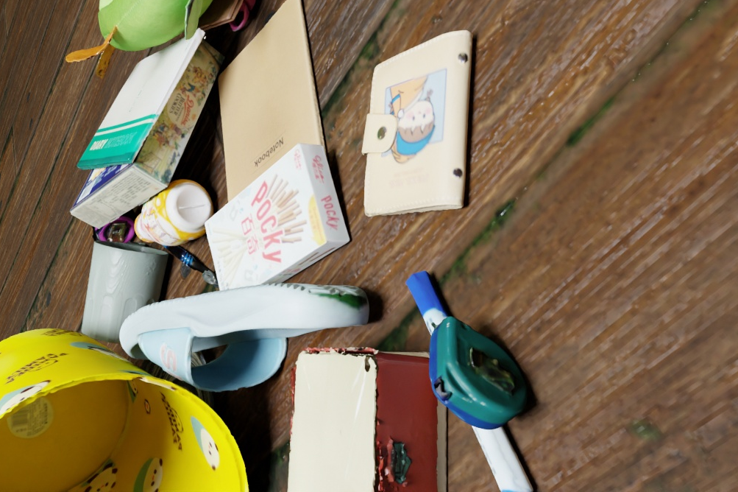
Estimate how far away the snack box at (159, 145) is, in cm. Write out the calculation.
Edge pixels: (200, 35), (91, 225)
Physical size: about 24.4 cm
Apparent size = sqrt((200 - 91)^2 + (225 - 35)^2) = 219 px
Focal length: about 680 px
Depth = focal length * physical size / apparent size = 680 * 24.4 / 219 = 75.8 cm
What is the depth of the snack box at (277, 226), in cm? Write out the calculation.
Edge pixels: (207, 238), (339, 200)
Physical size: about 11.6 cm
Apparent size = sqrt((339 - 207)^2 + (238 - 200)^2) = 137 px
Depth = focal length * physical size / apparent size = 680 * 11.6 / 137 = 57.6 cm
